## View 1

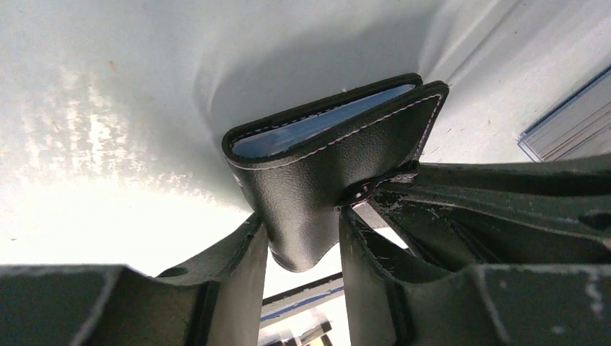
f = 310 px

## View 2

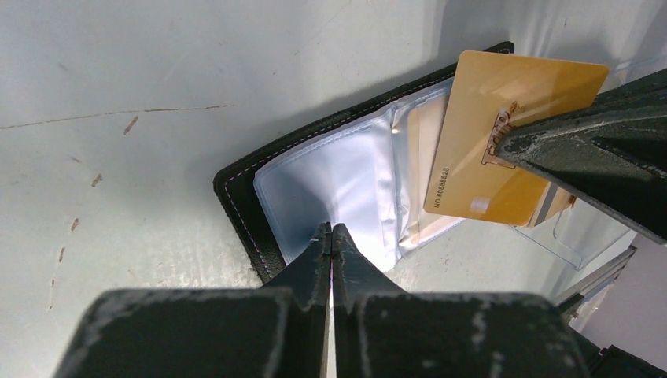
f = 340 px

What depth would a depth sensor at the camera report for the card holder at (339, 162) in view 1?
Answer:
The depth is 11 centimetres.
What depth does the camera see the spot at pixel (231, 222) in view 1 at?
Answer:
The depth is 15 centimetres.
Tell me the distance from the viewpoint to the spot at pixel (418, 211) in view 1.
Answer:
About 14 centimetres from the camera.
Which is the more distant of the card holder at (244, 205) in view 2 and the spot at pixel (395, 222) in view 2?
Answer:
the spot at pixel (395, 222) in view 2
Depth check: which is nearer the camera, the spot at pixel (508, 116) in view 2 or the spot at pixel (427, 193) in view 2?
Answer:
The spot at pixel (508, 116) in view 2 sits closer.
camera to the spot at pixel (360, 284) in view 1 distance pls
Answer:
Depth: 9 centimetres.
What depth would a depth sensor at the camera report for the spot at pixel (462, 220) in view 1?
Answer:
It's 13 centimetres away.
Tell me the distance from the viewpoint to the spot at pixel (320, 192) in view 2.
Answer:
14 centimetres from the camera.
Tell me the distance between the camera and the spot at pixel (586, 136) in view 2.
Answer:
It's about 13 centimetres away.
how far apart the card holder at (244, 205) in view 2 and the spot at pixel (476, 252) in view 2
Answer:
About 21 centimetres, straight-line.
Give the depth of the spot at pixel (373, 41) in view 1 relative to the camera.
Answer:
Depth: 9 centimetres.
